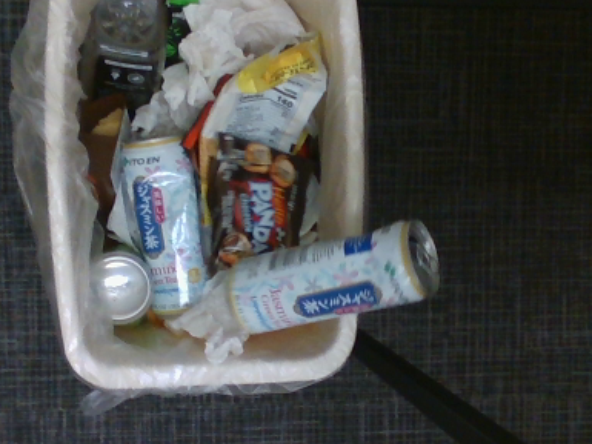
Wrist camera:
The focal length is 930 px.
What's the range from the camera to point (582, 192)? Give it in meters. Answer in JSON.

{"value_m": 1.165}

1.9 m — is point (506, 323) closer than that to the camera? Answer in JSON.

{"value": true}

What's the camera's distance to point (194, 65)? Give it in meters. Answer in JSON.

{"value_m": 0.719}

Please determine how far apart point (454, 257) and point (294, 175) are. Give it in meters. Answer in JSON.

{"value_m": 0.444}

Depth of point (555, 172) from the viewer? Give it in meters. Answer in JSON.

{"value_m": 1.157}

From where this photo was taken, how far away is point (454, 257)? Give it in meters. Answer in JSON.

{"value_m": 1.141}

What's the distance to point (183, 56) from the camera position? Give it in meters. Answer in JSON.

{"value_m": 0.726}

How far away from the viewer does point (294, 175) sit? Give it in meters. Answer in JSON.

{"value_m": 0.750}

